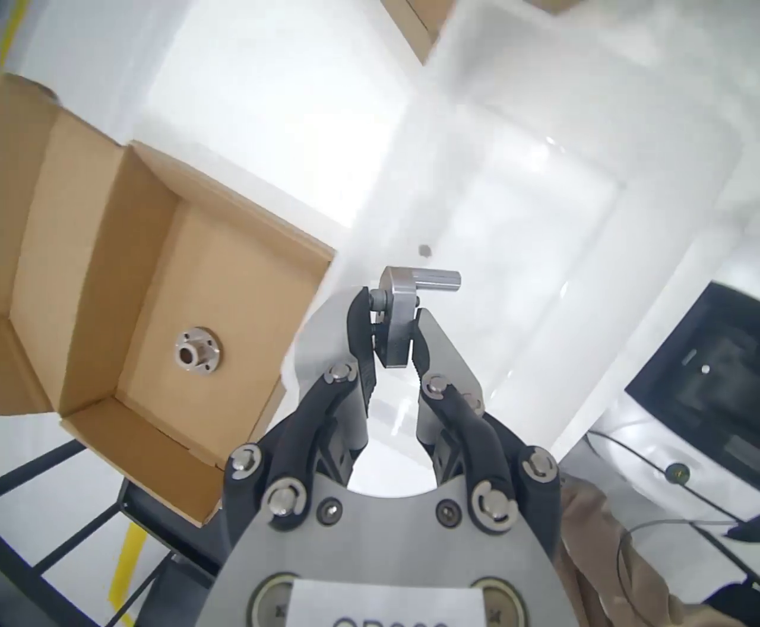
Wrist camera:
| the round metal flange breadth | 5.3 centimeters |
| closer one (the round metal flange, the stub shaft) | The stub shaft |
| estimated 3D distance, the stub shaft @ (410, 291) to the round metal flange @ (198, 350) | 28.6 centimeters |
